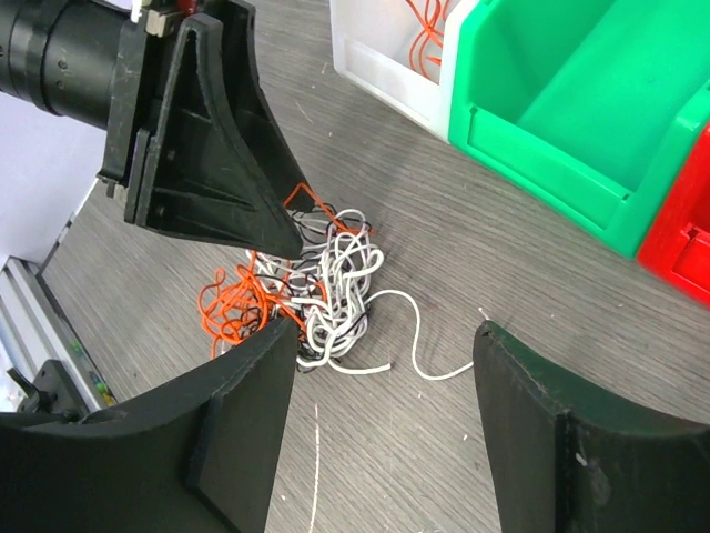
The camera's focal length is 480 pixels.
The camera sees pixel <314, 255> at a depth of 328 mm.
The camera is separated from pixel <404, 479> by 262 mm.
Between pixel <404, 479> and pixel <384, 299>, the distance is 106 mm.
